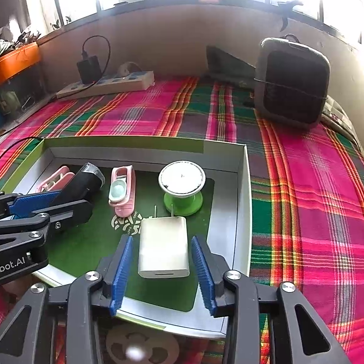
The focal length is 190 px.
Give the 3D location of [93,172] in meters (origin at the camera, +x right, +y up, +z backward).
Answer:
(-0.080, 0.009, -0.157)

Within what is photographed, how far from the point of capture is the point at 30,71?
37.5 cm

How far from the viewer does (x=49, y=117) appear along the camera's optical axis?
32.8cm

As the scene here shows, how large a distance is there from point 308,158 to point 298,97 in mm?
92

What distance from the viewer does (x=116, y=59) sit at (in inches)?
15.96

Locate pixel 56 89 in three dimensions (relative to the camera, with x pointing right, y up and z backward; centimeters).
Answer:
(-41.5, 33.0, -47.9)

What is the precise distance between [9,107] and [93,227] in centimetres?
56.4

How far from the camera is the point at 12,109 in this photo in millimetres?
369

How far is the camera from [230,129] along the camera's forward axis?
242 mm

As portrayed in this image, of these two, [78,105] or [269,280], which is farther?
[78,105]

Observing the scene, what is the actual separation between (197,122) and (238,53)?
262mm

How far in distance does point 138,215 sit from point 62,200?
69 millimetres

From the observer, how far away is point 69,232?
14.3cm

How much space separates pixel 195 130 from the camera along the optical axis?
0.242 metres

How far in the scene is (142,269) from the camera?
105mm

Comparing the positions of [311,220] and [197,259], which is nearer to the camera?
[197,259]

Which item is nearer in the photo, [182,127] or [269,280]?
[269,280]
